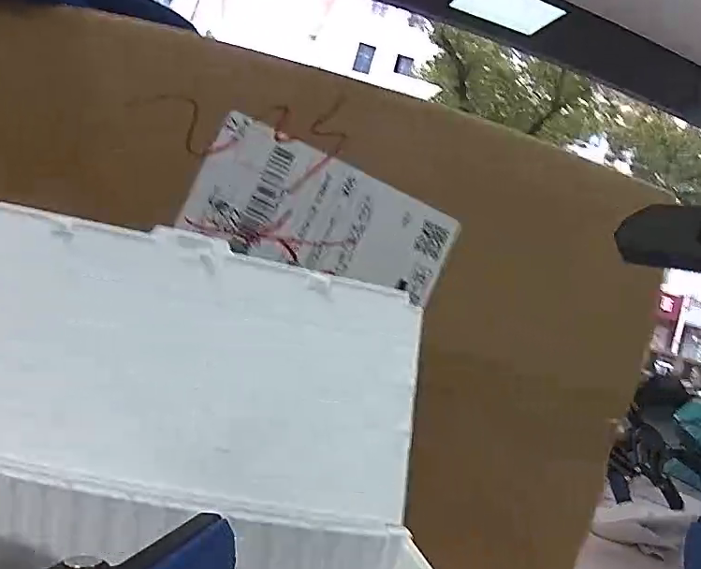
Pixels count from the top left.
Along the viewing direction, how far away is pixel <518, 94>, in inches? I'd say 160.6 in.
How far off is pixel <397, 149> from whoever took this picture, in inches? 13.7 in or so.
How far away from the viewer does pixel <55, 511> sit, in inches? Around 9.5 in.
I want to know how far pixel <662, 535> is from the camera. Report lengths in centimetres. Maybe 60.1 cm.
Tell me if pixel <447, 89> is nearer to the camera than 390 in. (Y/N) Y.
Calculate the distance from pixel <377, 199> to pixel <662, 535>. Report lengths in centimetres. Roughly 47.7 cm in a straight line.
